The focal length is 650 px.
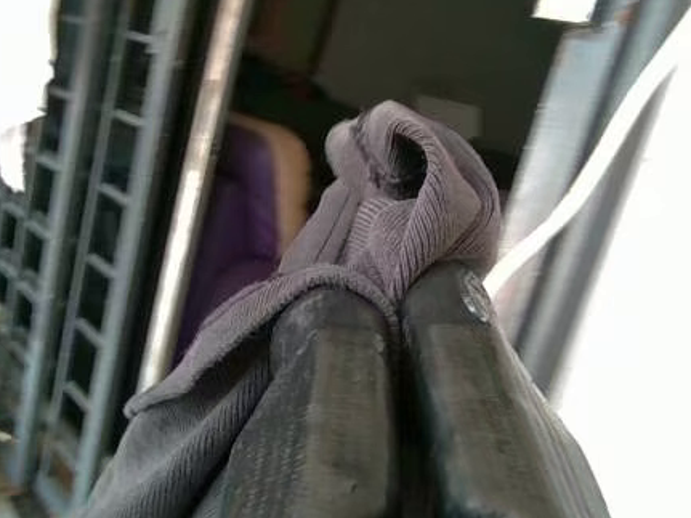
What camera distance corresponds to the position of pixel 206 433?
0.090 metres

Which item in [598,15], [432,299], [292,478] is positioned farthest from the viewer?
[598,15]

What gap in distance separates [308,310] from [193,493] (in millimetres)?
34

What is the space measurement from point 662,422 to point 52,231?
2.867 ft

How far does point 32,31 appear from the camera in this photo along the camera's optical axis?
992mm

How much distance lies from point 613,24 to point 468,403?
57.4 centimetres

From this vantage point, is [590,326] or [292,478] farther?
[590,326]

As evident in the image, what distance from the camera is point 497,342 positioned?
0.233 ft

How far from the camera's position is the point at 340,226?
0.104m

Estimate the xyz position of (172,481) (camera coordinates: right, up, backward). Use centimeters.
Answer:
(-2.5, -3.2, -9.2)

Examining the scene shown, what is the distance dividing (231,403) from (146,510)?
0.073 ft

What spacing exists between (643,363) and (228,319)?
0.566 m

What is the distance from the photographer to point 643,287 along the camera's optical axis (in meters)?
0.572

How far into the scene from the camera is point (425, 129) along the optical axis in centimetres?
9.4

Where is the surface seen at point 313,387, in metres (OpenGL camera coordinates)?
(-0.003, -0.013, -0.064)

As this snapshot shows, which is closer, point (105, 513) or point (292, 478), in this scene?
point (292, 478)

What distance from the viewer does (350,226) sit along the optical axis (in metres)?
0.102

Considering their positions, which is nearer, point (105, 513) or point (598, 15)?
point (105, 513)

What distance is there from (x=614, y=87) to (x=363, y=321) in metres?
0.555

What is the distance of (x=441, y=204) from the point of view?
3.54 inches

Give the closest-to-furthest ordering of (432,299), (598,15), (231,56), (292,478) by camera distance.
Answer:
(292,478) → (432,299) → (598,15) → (231,56)

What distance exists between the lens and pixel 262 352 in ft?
0.290

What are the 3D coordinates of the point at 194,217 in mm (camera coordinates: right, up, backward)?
(-221, 61, -946)
